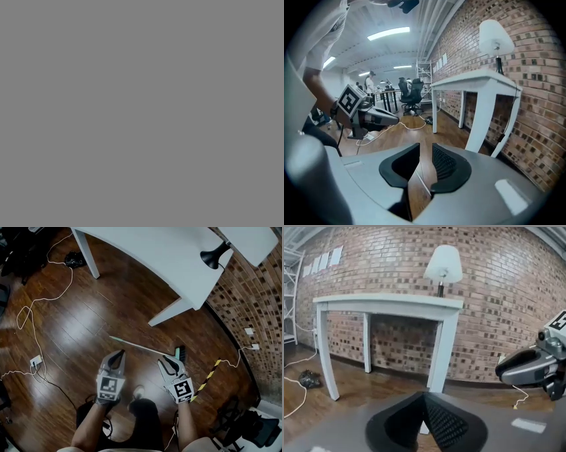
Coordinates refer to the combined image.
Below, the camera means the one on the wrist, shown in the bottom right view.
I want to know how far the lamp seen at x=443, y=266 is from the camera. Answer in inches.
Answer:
17.1 inches
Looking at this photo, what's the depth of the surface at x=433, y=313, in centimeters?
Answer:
36.1 centimeters
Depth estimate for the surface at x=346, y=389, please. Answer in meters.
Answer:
0.708 meters
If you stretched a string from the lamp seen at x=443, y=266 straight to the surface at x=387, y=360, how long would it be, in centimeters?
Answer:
100.7 centimeters
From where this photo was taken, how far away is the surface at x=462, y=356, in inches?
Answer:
39.1 inches
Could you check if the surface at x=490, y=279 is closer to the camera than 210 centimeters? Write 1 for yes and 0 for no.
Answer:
1
